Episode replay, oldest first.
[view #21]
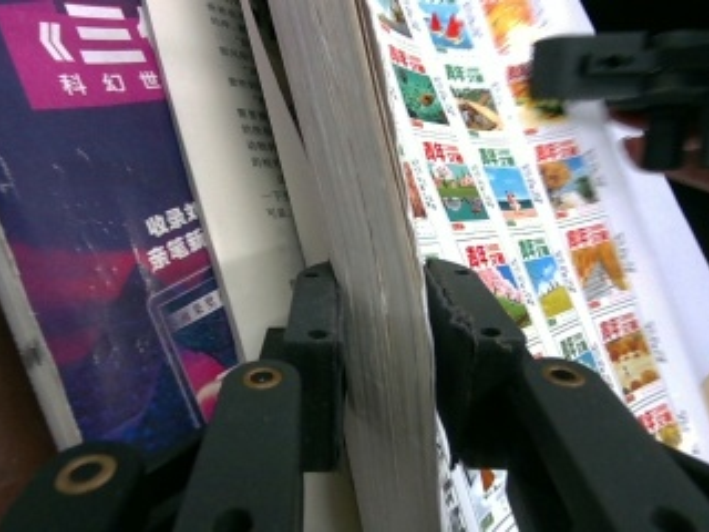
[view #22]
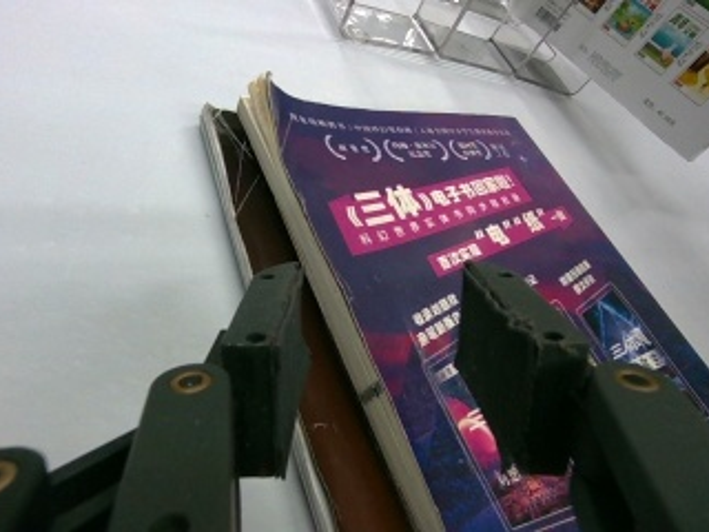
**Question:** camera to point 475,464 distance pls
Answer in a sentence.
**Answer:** The depth is 15.3 centimetres.

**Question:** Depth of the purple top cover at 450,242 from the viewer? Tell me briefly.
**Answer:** Estimated at 21.0 centimetres.

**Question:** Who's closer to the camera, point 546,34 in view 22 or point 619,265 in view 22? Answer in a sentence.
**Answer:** The nearer one is point 619,265 in view 22.

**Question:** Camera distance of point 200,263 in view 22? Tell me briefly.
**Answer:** Approximately 17.2 centimetres.

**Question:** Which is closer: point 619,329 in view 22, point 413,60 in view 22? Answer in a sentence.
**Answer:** Point 619,329 in view 22 is closest.

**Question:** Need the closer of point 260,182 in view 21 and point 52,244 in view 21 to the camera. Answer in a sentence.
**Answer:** Point 52,244 in view 21 sits closer.

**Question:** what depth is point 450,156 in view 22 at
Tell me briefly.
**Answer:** Maybe 25.0 centimetres.

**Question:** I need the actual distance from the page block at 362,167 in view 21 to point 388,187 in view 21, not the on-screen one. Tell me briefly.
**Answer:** About 0.7 centimetres apart.

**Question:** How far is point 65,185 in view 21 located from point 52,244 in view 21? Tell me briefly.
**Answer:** About 1.4 centimetres apart.

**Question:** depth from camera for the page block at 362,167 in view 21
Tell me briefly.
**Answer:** Maybe 8.9 centimetres.

